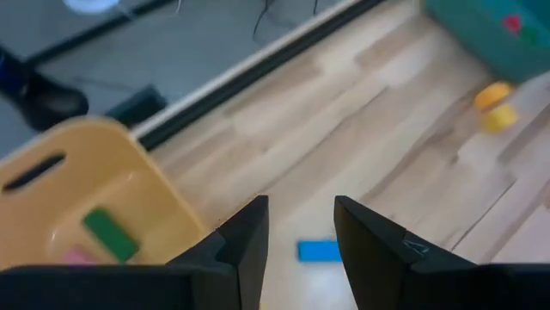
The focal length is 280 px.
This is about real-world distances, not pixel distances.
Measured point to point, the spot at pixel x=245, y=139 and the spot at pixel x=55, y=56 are 1488 mm apart.
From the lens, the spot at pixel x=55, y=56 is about 1350 mm away.
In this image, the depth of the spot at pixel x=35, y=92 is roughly 1116 mm.
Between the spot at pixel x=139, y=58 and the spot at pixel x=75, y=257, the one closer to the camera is the spot at pixel x=75, y=257.
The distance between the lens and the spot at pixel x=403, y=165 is 407 mm.
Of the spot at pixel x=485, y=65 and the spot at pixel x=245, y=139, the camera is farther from the spot at pixel x=485, y=65.
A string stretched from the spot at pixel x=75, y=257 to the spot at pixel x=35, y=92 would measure 1151 mm.
